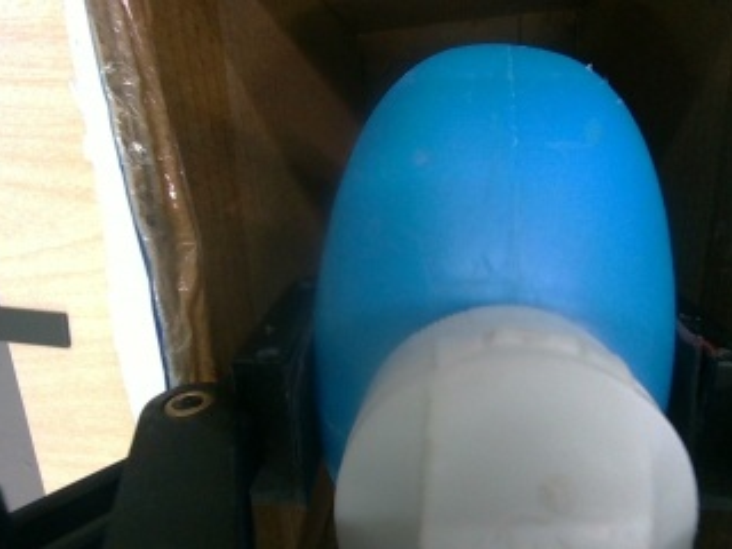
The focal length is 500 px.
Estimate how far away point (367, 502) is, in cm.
5.7
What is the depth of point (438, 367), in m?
0.061
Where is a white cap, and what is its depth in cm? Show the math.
Pixel: (515, 451)
Edges: (355, 427), (669, 427)
Span in pixels = 669 - 355 = 314 px
True span ≈ 3.7 cm
Depth = focal length · true span / span in pixels = 500 · 3.7 / 314 = 5.9 cm
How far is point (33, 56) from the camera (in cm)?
24.1
